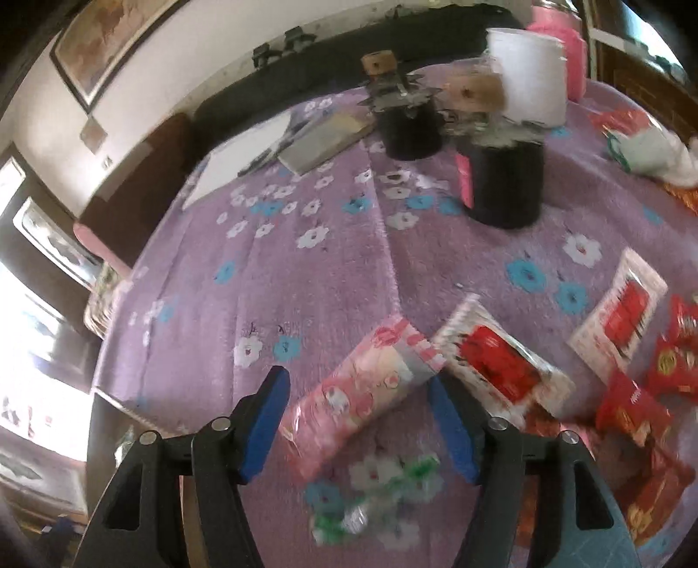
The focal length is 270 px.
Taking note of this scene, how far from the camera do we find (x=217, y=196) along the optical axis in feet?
1.032

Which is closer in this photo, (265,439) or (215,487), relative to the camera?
(215,487)

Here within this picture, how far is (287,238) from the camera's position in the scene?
0.207 metres

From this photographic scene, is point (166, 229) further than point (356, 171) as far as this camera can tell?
Yes

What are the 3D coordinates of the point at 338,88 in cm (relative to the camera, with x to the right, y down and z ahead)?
(-7.9, -93.9, 92.1)

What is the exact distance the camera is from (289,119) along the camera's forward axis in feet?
1.193

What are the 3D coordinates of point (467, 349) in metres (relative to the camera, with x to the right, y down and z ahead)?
(0.050, 0.022, 0.112)

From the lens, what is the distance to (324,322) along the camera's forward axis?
6.12 inches

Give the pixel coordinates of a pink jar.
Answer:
(576, 64)

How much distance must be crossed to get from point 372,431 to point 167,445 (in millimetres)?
90

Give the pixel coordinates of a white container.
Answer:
(530, 83)

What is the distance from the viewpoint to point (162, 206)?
1045 mm

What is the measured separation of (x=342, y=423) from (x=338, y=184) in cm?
19.2

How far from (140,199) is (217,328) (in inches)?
50.30

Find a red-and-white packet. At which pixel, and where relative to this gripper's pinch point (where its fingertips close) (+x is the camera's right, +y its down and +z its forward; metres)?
(502, 372), offset (0.063, -0.005, -0.027)

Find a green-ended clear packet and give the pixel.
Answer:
(375, 498)

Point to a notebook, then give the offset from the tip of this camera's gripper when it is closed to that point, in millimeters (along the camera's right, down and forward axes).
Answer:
[323,140], offset (-39, -221, 142)

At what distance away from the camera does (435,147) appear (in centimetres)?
19.8

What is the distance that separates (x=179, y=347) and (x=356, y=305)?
0.525 feet

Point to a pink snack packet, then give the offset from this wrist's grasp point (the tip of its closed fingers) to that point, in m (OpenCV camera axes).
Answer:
(362, 393), offset (0.002, 0.004, -0.019)

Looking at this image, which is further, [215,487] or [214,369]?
[214,369]

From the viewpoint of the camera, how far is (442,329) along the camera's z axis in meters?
0.126

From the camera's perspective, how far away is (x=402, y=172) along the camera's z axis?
0.201 metres
